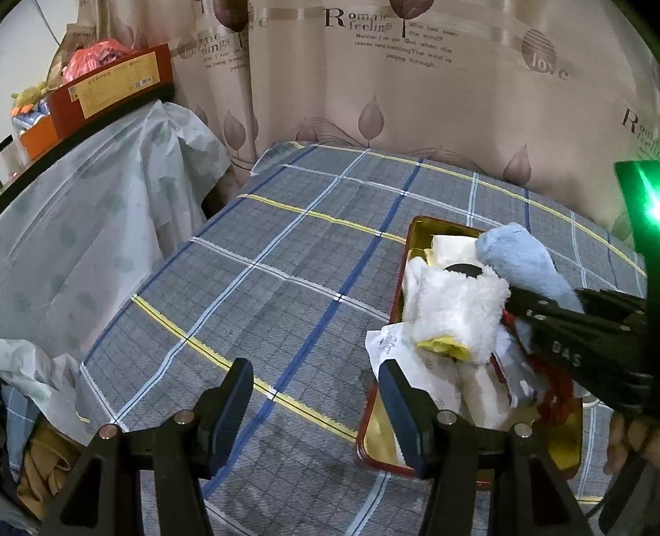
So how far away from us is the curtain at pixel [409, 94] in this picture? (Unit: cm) Approx. 39.0 cm
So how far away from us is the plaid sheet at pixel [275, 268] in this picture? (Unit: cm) Approx. 28.7 cm
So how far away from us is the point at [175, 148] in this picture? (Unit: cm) Approx. 59.8 cm
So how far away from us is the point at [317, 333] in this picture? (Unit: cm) Approx. 23.1 cm
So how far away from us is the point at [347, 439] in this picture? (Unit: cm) Approx. 16.7 cm
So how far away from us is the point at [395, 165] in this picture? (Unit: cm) Approx. 44.5 cm
